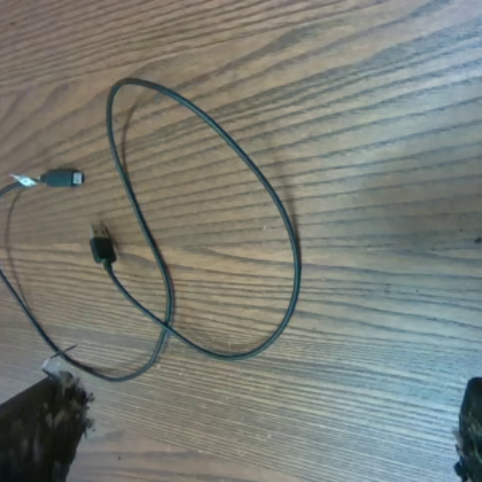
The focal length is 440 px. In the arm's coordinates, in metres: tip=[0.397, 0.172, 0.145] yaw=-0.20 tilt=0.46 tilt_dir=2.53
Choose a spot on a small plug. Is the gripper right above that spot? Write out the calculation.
Small plug: at (102, 248)
Spot straight below the gripper: (399, 240)
Error right in the image ~ -0.204 m
Error up in the image ~ -0.026 m
Image right, in the arm's axes = (cos(yaw), sin(yaw)) = (cos(-0.20), sin(-0.20)) = (0.980, -0.199)
Image up, in the arm's axes = (-sin(yaw), cos(yaw)) = (0.199, 0.980)
Move = error right * image right + error up * image up = -0.204 * (0.980, -0.199) + (-0.026) * (0.199, 0.980) = (-0.205, 0.015) m
Goal = tip + move = (0.397, 0.172) + (-0.205, 0.015) = (0.192, 0.187) m
Distance to move = sqrt((-0.205)**2 + 0.015**2) = 0.206 m
Lined up (within 0.02 m)? 0.206 >= 0.02, so no
